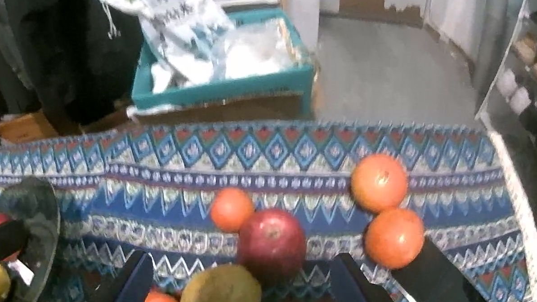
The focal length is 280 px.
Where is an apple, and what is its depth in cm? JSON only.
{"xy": [270, 243], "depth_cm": 24.2}
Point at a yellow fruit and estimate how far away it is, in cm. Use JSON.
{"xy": [221, 300], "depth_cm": 21.0}
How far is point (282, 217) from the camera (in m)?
0.251
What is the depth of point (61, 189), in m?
0.373
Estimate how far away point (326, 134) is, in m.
0.341
